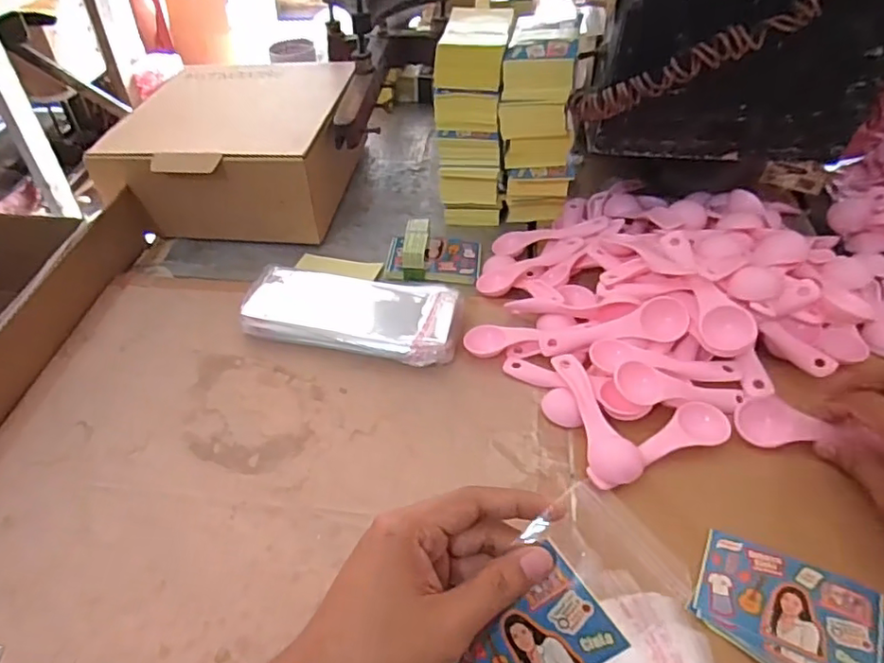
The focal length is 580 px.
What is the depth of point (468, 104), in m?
0.563
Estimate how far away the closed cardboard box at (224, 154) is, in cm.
69.0
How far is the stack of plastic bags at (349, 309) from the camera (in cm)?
53.0
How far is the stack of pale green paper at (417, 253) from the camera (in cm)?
58.8
